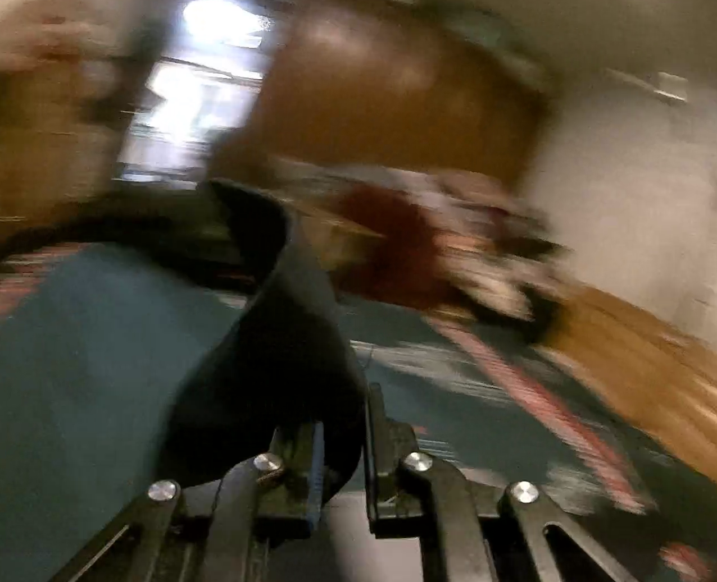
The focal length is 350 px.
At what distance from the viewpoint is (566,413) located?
0.835m

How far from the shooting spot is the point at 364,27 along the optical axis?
1.561 metres

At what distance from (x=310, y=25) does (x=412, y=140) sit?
917mm

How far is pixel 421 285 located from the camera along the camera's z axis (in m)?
1.394

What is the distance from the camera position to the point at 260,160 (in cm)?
156.7

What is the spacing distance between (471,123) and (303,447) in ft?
7.111

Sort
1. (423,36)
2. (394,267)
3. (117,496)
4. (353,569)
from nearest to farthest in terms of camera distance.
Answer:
(117,496)
(353,569)
(394,267)
(423,36)

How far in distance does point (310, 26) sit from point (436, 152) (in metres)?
1.052

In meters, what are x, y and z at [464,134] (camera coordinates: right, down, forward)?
(0.637, -0.940, 1.850)

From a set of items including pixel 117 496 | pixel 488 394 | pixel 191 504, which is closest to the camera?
pixel 191 504

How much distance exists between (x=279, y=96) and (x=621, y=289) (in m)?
1.892

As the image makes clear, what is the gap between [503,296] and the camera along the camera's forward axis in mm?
1453

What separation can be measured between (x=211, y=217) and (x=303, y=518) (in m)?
0.757

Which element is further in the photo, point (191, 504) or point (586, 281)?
point (586, 281)

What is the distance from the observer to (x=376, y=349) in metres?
0.818

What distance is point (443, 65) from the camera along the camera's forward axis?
1.708m

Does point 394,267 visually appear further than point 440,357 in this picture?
Yes

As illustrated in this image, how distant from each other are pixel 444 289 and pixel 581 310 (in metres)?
0.677

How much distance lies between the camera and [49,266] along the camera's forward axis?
414 mm

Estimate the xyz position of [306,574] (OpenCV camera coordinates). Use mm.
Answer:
(-45, 255, 232)

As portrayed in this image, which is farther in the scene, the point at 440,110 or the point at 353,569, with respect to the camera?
the point at 440,110

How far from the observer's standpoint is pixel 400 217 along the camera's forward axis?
135.3cm

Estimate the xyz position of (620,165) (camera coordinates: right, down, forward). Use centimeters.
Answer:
(140.2, -70.3, 136.1)
